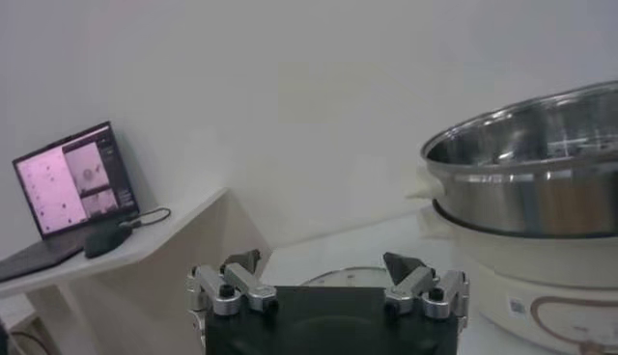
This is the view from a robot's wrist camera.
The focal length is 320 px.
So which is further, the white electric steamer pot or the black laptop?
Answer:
The black laptop is deeper.
